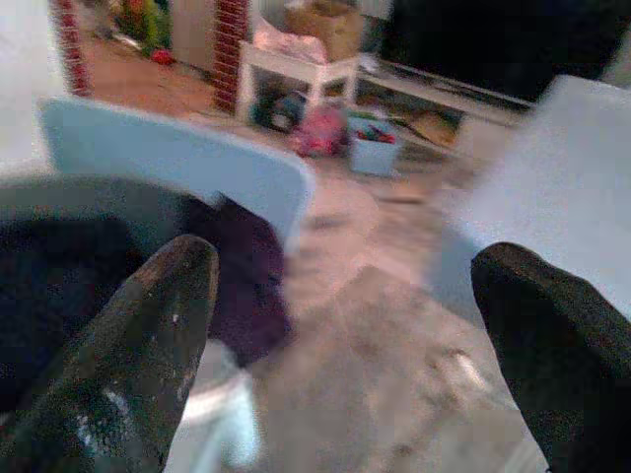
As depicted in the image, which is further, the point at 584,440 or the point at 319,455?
the point at 319,455

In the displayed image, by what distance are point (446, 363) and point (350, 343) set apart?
0.858 feet

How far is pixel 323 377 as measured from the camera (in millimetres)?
975

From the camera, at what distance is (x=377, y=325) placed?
3.758 feet

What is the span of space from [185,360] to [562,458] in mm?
71

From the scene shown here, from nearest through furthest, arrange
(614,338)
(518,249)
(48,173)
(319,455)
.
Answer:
(614,338)
(518,249)
(48,173)
(319,455)

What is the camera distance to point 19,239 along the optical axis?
0.425m

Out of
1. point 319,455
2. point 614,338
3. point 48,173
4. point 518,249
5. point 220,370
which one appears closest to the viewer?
point 614,338

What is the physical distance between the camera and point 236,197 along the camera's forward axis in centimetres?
50.0

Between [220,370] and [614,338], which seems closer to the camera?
[614,338]

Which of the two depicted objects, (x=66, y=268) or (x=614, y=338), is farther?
(x=66, y=268)

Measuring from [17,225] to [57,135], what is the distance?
0.153m

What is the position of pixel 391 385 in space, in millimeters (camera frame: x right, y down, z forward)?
(190, 383, 990)

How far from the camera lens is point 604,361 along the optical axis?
0.061 metres

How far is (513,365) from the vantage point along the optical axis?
8.4 centimetres

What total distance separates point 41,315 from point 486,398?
3.295 ft

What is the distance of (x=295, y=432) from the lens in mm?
861

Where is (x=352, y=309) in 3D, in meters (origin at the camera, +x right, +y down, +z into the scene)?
(0.110, 0.233, 1.181)

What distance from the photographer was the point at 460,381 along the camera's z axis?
3.387ft

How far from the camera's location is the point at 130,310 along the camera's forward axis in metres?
0.067

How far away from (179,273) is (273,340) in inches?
10.30

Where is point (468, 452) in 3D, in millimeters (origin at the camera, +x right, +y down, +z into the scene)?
(340, 491, 885)

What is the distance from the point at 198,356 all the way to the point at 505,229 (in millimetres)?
173
